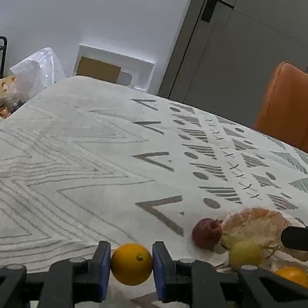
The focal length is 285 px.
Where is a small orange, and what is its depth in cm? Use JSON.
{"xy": [132, 264], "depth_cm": 12.9}
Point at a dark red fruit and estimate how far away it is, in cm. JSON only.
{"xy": [206, 233], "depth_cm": 21.5}
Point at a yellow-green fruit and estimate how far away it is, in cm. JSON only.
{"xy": [245, 253], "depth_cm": 20.4}
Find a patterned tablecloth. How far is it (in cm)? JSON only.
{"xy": [60, 174], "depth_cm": 23.6}
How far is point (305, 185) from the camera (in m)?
0.375
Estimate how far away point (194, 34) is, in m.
1.441
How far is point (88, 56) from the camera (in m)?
1.514
